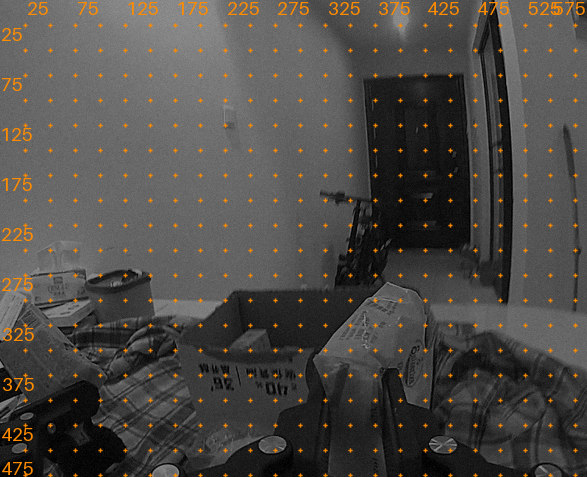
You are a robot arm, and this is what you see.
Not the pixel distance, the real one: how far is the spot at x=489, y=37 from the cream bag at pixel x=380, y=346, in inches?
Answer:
118.1 inches
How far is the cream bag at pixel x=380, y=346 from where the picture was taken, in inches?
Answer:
4.4 inches
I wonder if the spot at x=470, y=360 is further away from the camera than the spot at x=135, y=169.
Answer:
no
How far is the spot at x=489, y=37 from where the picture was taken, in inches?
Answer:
83.9 inches
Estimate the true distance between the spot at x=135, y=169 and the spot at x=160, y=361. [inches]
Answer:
30.2 inches
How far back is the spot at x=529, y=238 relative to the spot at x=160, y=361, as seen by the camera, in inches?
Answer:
32.6 inches
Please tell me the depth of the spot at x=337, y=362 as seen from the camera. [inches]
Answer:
4.1 inches
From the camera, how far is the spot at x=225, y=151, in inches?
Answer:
59.0 inches
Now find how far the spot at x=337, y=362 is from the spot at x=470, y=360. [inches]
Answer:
11.3 inches
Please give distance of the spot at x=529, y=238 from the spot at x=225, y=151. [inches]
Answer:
54.7 inches
